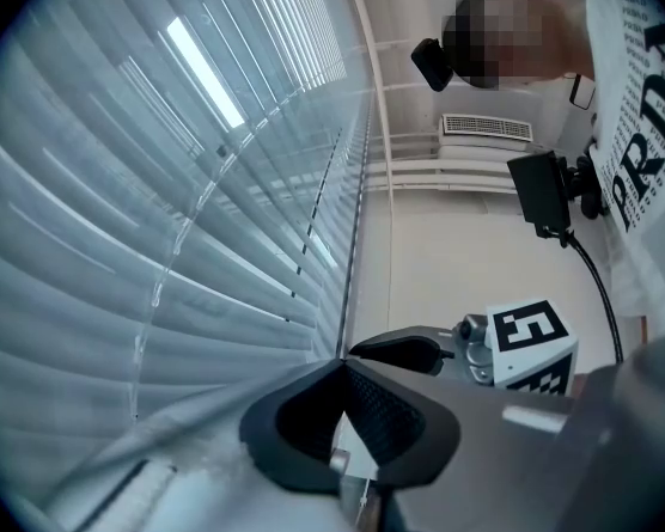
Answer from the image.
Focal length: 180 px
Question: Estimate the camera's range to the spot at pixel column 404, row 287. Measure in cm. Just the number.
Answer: 157.5

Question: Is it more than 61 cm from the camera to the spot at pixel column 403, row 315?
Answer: Yes.

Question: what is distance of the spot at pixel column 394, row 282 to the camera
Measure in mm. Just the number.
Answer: 1618

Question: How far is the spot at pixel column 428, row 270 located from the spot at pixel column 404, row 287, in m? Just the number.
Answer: 0.293

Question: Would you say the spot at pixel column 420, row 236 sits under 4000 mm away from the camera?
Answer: Yes.

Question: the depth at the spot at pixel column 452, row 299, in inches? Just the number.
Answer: 55.7

